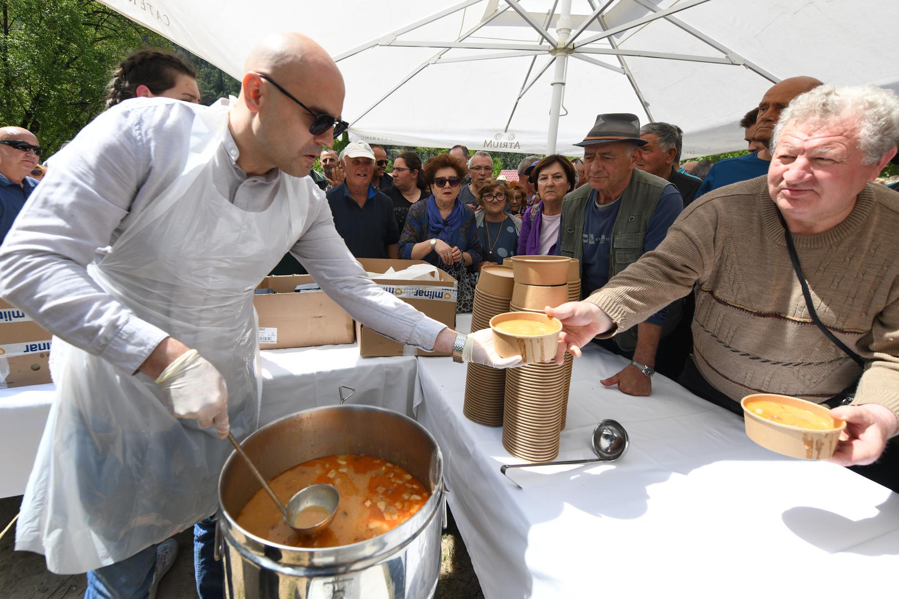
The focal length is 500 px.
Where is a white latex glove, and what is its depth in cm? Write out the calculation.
Location: (196, 391)
Opposite edges: (173, 361), (227, 435)
Apparent size = √((227 - 173)² + (435 - 361)²) = 92 px
Physical size ≈ 15.1 cm
Depth = focal length · physical size / apparent size = 500 · 15.1 / 92 = 82.1 cm
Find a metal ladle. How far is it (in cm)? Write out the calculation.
Location: (600, 443)
Opposite edges: (506, 477), (626, 435)
Apparent size = √((626 - 506)² + (477 - 435)²) = 127 px
Physical size ≈ 27.0 cm
Depth = focal length · physical size / apparent size = 500 · 27.0 / 127 = 106.3 cm
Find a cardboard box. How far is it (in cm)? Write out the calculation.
Location: (412, 296)
Opposite edges: (362, 355), (441, 270)
Apparent size = √((441 - 362)² + (355 - 270)²) = 116 px
Physical size ≈ 36.8 cm
Depth = focal length · physical size / apparent size = 500 · 36.8 / 116 = 158.6 cm
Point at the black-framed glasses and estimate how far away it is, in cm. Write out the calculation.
Location: (318, 117)
Opposite edges: (256, 73), (341, 133)
Apparent size = √((341 - 256)² + (133 - 73)²) = 104 px
Physical size ≈ 19.6 cm
Depth = focal length · physical size / apparent size = 500 · 19.6 / 104 = 94.2 cm
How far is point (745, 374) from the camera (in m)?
1.127
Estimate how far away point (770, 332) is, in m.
1.072
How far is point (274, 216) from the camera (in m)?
1.040
